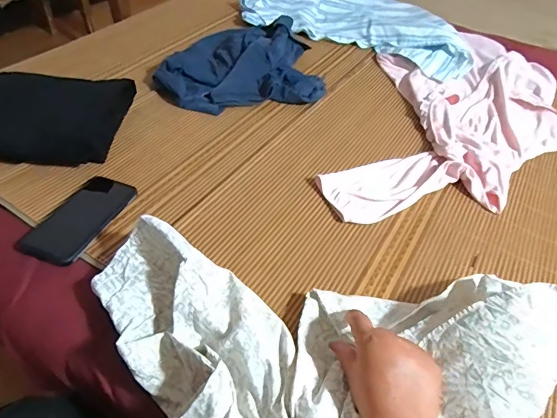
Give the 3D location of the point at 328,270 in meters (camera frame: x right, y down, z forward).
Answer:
(0.068, 0.085, 0.569)

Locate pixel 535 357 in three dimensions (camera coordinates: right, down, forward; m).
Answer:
(0.242, 0.140, 0.392)

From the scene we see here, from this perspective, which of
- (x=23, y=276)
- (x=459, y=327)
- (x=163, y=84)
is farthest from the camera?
(x=163, y=84)

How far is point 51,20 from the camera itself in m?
1.63

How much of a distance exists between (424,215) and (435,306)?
212mm

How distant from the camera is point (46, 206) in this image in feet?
1.94

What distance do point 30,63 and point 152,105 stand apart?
0.997ft

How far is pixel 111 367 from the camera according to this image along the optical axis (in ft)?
1.53

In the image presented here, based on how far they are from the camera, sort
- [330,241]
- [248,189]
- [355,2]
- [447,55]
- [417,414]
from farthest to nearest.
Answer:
[355,2] > [447,55] > [248,189] > [330,241] > [417,414]

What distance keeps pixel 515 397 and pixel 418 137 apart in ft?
1.76

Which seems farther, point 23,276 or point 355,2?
point 355,2

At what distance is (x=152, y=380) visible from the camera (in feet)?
1.40

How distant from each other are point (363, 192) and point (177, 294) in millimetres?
354

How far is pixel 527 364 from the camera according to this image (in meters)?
0.39

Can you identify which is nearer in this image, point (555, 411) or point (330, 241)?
point (555, 411)

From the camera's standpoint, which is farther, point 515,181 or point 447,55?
point 447,55

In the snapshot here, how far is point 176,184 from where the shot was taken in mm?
651

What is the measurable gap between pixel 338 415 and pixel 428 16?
1038mm

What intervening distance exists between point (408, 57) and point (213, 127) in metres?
0.52

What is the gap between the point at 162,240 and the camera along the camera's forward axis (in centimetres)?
48.5

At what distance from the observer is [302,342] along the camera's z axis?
1.472ft

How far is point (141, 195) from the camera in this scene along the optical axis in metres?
0.62

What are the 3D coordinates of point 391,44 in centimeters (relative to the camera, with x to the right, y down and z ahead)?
(28.2, -41.1, 102.6)
